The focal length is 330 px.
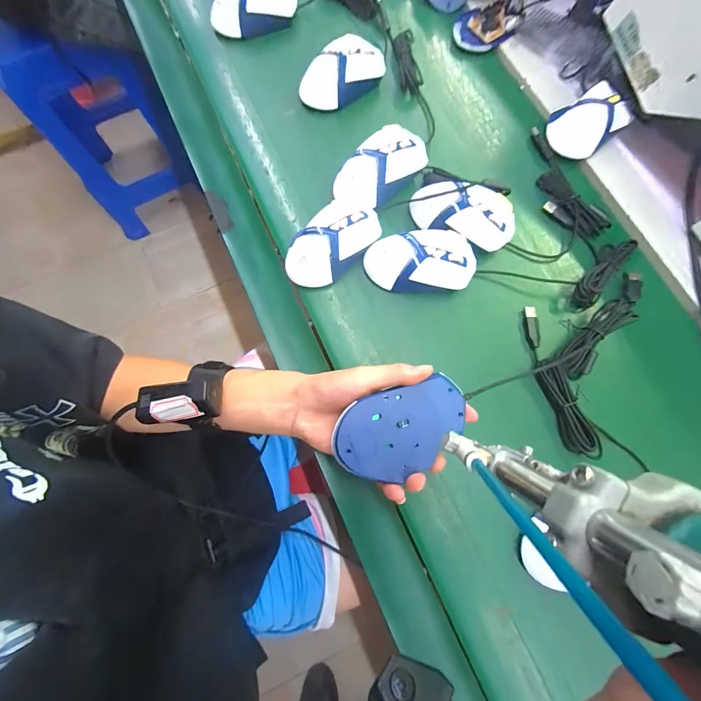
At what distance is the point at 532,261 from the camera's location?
40.5 centimetres

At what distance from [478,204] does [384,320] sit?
16.7 cm

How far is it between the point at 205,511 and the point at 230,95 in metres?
0.56

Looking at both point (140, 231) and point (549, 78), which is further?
point (140, 231)

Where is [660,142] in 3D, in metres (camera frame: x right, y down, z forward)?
(0.435, -0.293, 0.464)

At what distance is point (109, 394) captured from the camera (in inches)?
12.57

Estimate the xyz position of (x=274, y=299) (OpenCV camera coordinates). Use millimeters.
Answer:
(-94, -63, 410)

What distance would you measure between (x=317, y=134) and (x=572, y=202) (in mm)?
354

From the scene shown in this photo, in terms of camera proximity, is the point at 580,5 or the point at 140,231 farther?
the point at 140,231

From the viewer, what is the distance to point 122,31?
77.4 centimetres

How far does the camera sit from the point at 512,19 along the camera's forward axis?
1.618ft

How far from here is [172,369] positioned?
343 millimetres

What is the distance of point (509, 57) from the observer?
1.605 ft

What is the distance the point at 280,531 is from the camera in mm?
457

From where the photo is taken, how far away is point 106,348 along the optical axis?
13.12 inches

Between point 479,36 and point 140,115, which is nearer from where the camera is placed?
point 479,36

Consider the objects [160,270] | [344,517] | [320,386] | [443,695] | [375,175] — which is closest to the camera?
[443,695]

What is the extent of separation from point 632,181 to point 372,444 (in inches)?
19.69

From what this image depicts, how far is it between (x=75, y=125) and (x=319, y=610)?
6.055 ft

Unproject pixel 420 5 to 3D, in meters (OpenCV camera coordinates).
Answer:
(0.113, -0.556, 0.533)

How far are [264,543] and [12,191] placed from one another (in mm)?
1897

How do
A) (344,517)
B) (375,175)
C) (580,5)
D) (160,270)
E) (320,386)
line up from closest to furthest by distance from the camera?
1. (320,386)
2. (344,517)
3. (375,175)
4. (580,5)
5. (160,270)

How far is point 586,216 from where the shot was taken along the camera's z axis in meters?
0.41
